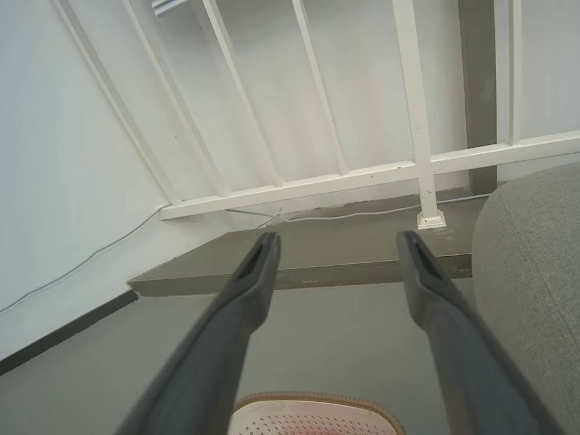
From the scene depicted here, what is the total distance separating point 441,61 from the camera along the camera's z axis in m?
0.756

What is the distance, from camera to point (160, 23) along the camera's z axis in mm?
876

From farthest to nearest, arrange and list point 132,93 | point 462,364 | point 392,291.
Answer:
point 132,93
point 392,291
point 462,364

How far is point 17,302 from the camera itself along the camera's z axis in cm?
95.3

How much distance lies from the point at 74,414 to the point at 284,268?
597 millimetres

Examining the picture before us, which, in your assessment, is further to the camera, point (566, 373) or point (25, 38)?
point (25, 38)

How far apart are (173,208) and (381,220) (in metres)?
0.659

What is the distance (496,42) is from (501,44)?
0.052 feet

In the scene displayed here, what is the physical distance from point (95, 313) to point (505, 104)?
1.408 meters

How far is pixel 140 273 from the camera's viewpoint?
1.075 metres

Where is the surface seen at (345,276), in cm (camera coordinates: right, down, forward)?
(14.4, 15.4, 75.3)

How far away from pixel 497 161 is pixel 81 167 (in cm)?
109.8

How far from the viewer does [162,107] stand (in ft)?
3.063

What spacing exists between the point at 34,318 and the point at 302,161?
98.1 centimetres

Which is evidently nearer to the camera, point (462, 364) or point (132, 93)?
point (462, 364)

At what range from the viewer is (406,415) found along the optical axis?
1.507 feet

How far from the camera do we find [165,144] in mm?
973

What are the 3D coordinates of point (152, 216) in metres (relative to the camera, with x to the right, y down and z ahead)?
(-0.446, -0.002, 1.028)

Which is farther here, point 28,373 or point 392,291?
point 28,373

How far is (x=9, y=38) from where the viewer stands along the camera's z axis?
75.8 centimetres

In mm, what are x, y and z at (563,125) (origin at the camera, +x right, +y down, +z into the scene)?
(744, -253, 702)

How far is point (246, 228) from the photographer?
44.45 inches

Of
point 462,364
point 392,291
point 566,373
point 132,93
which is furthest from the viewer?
point 132,93
